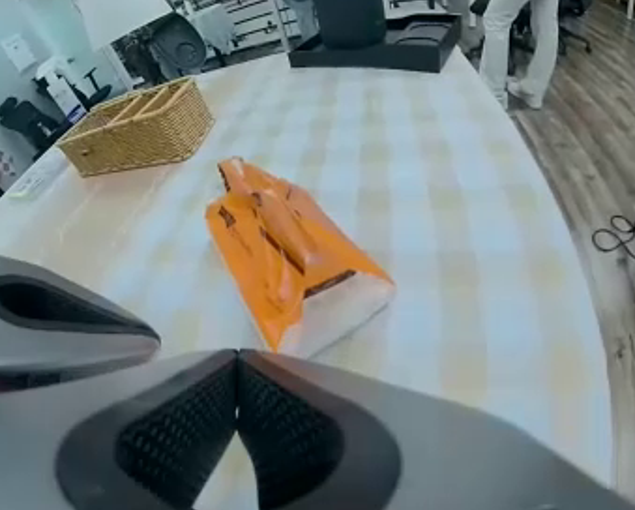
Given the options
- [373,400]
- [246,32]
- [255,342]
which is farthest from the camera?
[246,32]

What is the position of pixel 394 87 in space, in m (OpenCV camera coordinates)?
(0.126, -0.245, 0.388)

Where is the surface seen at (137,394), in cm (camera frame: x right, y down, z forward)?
(-4.6, 4.0, 6.3)

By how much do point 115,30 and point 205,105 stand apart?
31.1 centimetres

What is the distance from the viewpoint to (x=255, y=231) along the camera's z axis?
7.72 inches

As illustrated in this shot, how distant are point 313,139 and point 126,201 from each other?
0.933 ft

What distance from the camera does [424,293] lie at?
207mm

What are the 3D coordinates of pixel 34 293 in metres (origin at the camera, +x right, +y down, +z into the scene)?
(-0.140, 0.026, 0.099)

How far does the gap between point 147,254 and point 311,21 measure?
2.34m

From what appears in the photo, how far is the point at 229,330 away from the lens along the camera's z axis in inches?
8.30

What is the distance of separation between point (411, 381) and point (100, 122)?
0.68 m

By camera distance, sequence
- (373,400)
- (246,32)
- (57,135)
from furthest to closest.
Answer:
(246,32), (57,135), (373,400)

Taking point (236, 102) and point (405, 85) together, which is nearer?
point (405, 85)

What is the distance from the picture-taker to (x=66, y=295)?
0.11 meters

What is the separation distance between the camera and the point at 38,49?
1870 millimetres

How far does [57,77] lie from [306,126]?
76.6cm

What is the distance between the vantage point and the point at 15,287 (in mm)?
88

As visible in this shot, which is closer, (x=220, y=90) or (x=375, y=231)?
(x=375, y=231)

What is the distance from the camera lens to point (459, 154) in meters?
0.28

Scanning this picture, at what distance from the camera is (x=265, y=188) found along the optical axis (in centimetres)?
17.6

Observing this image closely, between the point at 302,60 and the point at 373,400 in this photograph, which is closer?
the point at 373,400

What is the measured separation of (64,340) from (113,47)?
5.24 m

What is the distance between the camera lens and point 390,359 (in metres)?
0.18
